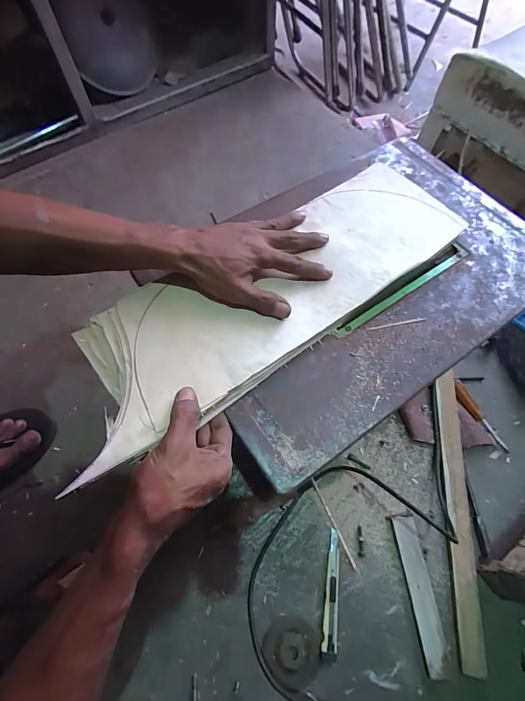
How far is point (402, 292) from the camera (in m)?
0.412
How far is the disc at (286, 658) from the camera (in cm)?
44.7
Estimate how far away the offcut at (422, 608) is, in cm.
47.8
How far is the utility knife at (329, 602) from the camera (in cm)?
47.9
